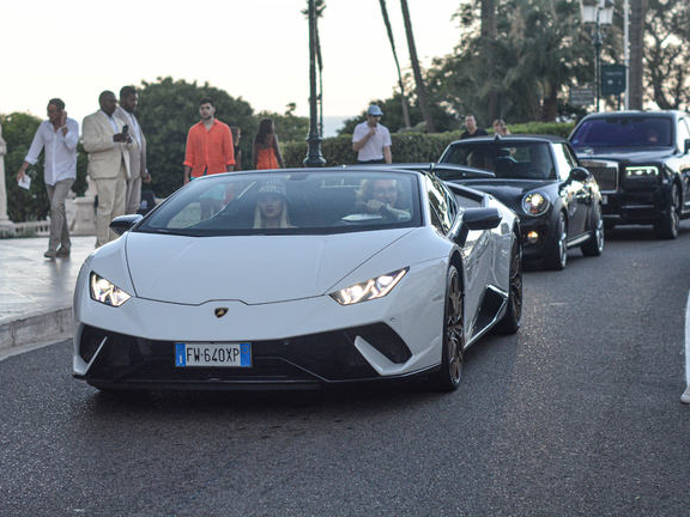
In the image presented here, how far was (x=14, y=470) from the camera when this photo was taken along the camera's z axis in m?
4.15

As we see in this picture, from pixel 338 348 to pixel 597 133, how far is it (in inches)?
487

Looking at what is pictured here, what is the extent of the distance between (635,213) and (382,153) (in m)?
3.76

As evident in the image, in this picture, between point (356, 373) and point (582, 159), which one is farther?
point (582, 159)

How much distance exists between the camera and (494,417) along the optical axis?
16.3 feet

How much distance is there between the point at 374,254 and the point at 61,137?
8133 millimetres

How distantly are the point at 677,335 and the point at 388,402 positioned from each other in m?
2.96

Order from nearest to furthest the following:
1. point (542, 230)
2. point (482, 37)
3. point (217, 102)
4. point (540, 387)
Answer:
point (540, 387)
point (542, 230)
point (482, 37)
point (217, 102)

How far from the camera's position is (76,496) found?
379cm

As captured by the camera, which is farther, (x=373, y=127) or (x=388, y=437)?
(x=373, y=127)

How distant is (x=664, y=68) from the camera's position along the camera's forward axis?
258 feet

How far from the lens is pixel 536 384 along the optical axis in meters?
5.73

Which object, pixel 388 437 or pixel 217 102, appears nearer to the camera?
pixel 388 437

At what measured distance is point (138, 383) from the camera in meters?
4.90

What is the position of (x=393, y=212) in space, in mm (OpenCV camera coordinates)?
(269, -256, 5743)

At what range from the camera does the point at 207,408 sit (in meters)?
5.18

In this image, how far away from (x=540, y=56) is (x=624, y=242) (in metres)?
38.6

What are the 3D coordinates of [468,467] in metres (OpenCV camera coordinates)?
(0.49, 0.83, 4.12)

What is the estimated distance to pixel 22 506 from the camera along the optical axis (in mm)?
3674

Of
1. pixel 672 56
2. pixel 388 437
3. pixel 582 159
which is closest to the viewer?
pixel 388 437

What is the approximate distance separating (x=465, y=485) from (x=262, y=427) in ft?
4.02

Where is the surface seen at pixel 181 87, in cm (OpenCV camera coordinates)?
(-986, -1029, 6237)

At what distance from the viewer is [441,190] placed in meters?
6.60
